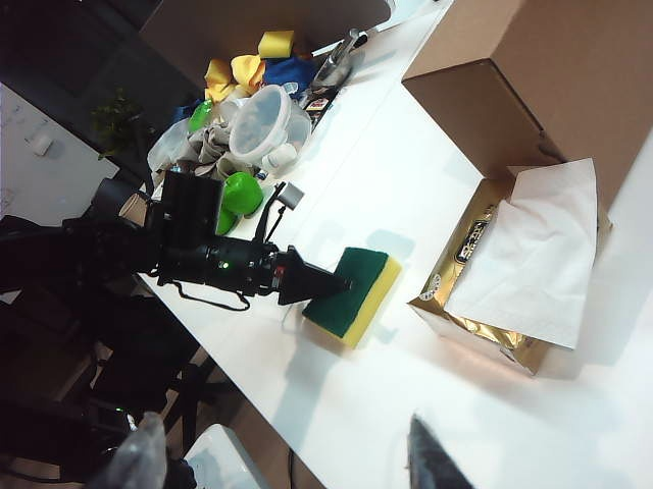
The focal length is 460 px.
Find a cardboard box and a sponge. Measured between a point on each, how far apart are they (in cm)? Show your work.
Cardboard box: pixel (532, 82), depth ≈ 30.1 cm
Sponge: pixel (345, 313), depth ≈ 47.9 cm
Offset across the image ≈ 21.1 cm
Depth offset = 47.9 − 30.1 = 17.8 cm
Total distance = √(offset across the image² + depth offset²) = √(21.1² + 17.8²) = 27.6 cm
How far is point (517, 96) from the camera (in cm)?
29.8
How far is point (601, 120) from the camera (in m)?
0.342
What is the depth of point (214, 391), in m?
2.113
